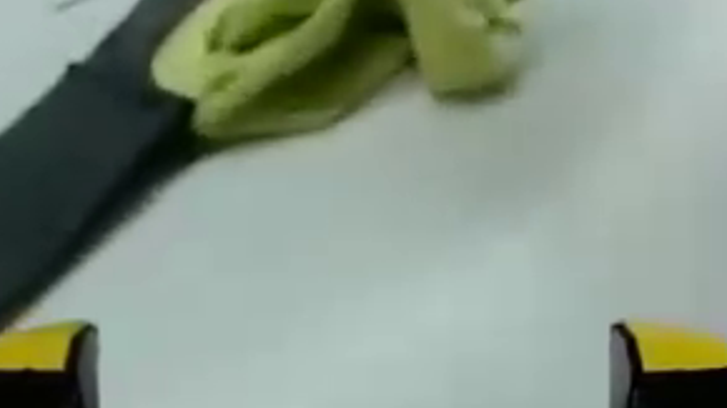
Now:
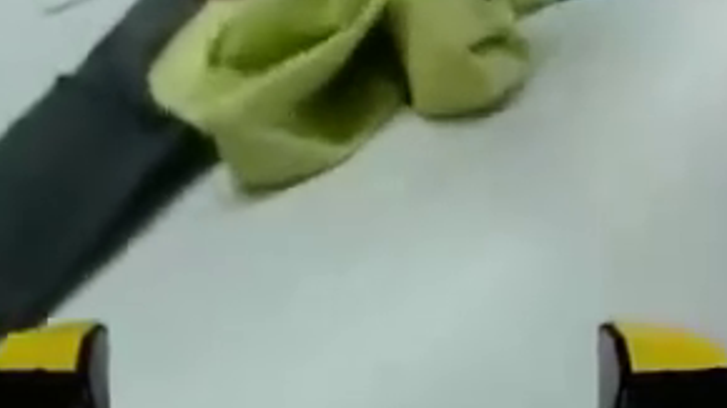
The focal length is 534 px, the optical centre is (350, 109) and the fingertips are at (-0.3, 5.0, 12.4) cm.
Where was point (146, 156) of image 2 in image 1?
[150, 133]
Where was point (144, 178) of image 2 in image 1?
[148, 154]
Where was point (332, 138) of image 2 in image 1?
[332, 121]
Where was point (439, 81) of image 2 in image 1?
[436, 65]
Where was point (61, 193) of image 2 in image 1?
[71, 172]
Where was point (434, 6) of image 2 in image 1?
out of view
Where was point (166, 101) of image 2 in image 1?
[168, 85]
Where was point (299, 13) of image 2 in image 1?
out of view
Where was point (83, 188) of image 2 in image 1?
[92, 167]
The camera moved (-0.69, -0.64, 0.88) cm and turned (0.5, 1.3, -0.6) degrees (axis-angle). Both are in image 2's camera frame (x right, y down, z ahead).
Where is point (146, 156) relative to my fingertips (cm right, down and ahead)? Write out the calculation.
Match in image 1: (150, 133)
Lens distortion: too large to triangulate
Estimated depth ≈ 24.5 cm
Right of the camera ≈ -9.9 cm
Down from the camera ≈ 2.3 cm
From the fingertips = (right, down, depth) − fingertips = (-9.9, 2.3, 24.5) − (-0.3, 5.0, 12.4) = (-9.6, -2.7, 12.1) cm
Between the fingers? no
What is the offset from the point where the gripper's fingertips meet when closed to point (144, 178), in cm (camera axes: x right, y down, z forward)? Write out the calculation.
Match in image 1: (148, 154)
Lens distortion: too large to triangulate
Estimated depth ≈ 23.6 cm
Right of the camera ≈ -9.7 cm
Down from the camera ≈ 3.3 cm
From the fingertips = (right, down, depth) − fingertips = (-9.7, 3.3, 23.6) − (-0.3, 5.0, 12.4) = (-9.4, -1.7, 11.2) cm
Between the fingers? no
